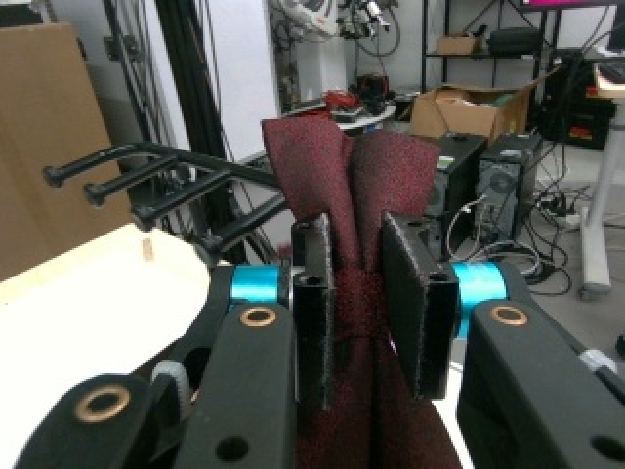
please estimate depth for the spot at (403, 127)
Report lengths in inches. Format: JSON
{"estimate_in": 119.8}

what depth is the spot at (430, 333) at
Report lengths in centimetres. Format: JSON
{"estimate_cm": 7.8}

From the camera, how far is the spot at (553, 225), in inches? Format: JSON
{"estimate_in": 67.4}

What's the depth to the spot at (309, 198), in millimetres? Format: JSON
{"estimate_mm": 111}

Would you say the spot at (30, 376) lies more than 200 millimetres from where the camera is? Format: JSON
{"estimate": true}

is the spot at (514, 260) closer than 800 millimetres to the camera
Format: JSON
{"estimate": false}

